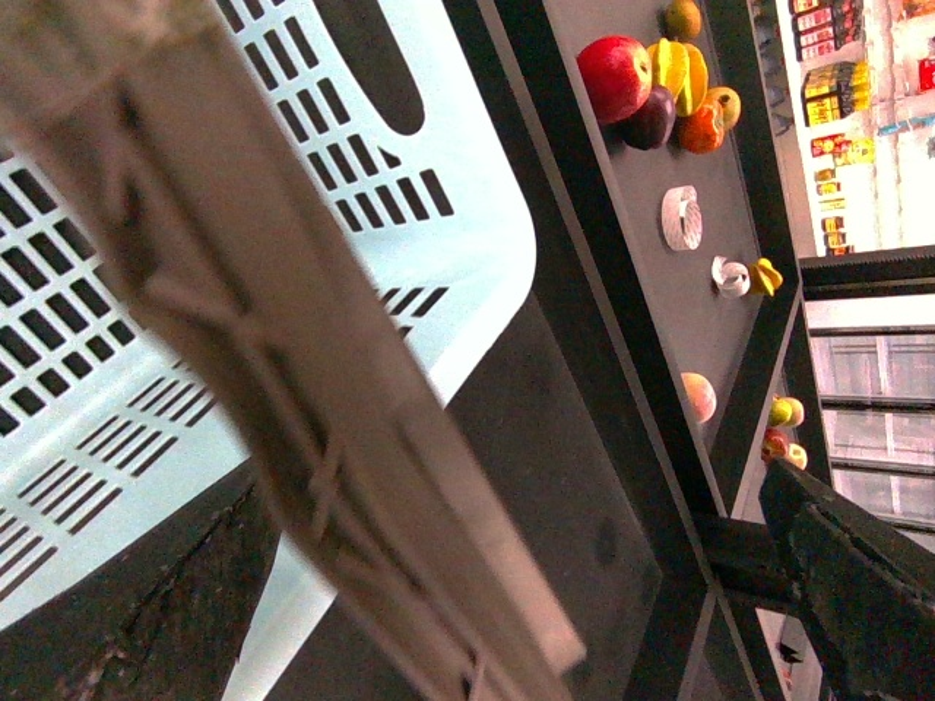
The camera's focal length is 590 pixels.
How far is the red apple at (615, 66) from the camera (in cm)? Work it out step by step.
Real span: about 9.6 cm
Edges: (605, 37), (632, 114)
Span in the image = sqrt((632 - 605)^2 + (114 - 37)^2) = 82 px
Distance from the camera = focal length * real span / span in the image = 590 * 9.6 / 82 = 69.1 cm
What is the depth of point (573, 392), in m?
0.722
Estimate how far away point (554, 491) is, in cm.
68.9
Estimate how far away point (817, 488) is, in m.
0.088
